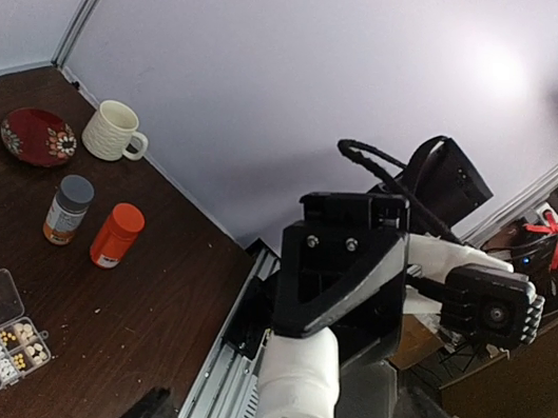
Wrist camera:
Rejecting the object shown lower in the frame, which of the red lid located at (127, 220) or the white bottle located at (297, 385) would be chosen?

the red lid

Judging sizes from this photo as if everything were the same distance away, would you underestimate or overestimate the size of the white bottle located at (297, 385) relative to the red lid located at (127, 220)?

overestimate

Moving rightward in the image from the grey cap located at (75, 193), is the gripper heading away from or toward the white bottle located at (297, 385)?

toward

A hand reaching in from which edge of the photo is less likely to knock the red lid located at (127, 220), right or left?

right

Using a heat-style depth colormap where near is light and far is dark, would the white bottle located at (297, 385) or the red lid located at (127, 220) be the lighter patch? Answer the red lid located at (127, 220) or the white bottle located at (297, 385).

the white bottle

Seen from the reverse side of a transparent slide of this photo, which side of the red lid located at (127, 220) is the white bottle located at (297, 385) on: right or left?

left

